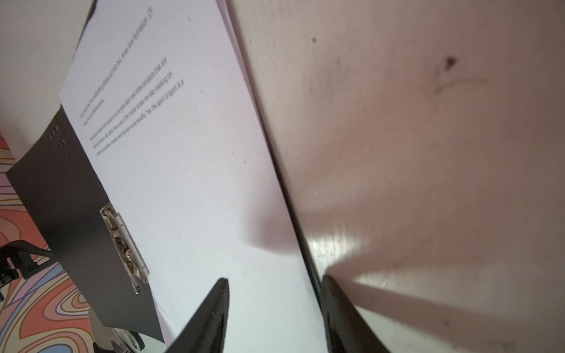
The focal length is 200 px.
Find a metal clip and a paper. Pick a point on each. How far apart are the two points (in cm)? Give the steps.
Metal clip: at (130, 256), depth ≈ 22.6 cm
Paper: at (156, 98), depth ≈ 11.4 cm
Gap in the image plane ≈ 16.0 cm
Depth gap = 22.6 − 11.4 = 11.2 cm
Total distance = √(gap in the image plane² + depth gap²) = √(16.0² + 11.2²) = 19.5 cm
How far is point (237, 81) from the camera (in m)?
0.083
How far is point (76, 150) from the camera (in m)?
0.222
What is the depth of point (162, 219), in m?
0.158
